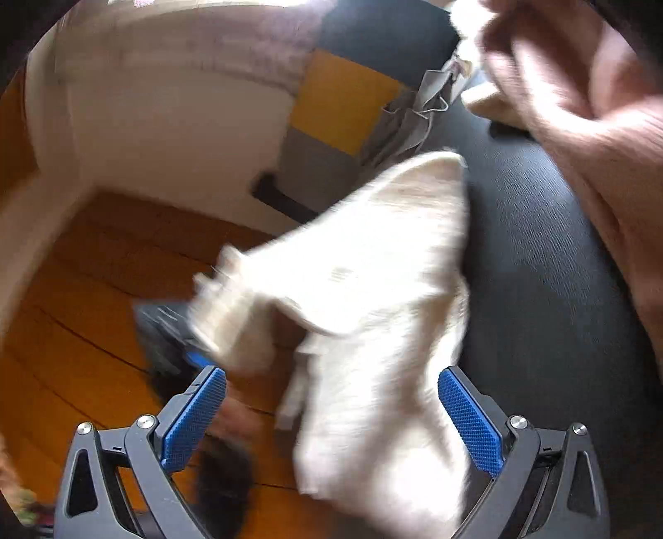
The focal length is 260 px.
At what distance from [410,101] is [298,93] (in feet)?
1.453

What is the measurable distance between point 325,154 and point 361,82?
0.339 metres

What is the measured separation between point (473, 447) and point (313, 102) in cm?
105.6

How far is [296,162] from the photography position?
1.011 m

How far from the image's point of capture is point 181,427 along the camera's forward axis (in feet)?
0.215

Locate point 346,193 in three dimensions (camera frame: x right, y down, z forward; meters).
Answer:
(0.061, -0.387, 1.017)

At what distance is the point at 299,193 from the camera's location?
3.678 feet

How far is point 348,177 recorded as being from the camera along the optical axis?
3.148ft

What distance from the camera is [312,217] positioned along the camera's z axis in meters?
1.208

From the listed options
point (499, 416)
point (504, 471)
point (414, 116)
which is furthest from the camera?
point (414, 116)

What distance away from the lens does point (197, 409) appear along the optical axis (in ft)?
0.265

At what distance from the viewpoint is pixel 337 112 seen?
30.96 inches

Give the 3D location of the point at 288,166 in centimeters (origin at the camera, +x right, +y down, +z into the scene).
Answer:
(-19.6, -53.8, 104.1)

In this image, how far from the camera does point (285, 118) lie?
935 mm

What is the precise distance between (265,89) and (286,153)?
318mm

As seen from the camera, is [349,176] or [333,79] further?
[349,176]

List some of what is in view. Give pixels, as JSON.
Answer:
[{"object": "dark cushion", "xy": [539, 270]}, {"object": "pink-brown sweater", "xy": [589, 116]}]

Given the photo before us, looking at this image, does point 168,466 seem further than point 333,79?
No
